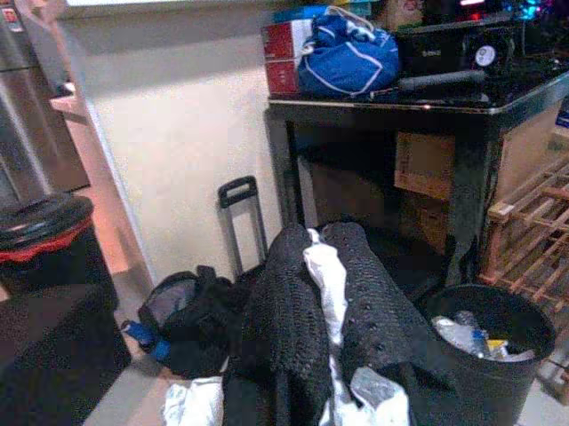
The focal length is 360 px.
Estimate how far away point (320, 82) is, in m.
0.959
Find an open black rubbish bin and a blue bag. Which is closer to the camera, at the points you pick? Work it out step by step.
Open black rubbish bin: at (484, 342), depth ~ 80.9 cm
Blue bag: at (347, 52), depth ~ 93.8 cm
Compare the depths: 80.9 < 93.8
Closer to the camera: open black rubbish bin
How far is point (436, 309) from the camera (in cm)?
84.0
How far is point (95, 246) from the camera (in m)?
1.209
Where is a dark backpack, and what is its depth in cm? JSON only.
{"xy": [191, 319], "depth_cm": 88.1}
